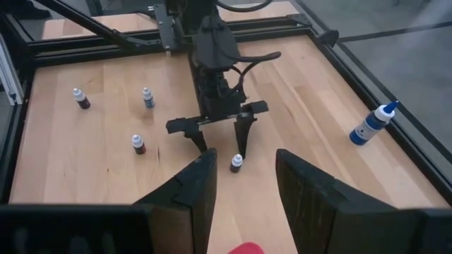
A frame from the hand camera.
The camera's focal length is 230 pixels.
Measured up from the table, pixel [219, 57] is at 179 millimeters.
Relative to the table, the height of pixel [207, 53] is 182 millimeters.
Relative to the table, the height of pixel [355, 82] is 15 millimeters.
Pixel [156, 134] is 0 millimeters above the table.
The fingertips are 284 millimeters off the table.
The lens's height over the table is 383 millimeters.
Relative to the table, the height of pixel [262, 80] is 0 millimeters.
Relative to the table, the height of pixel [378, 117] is 82 millimeters.
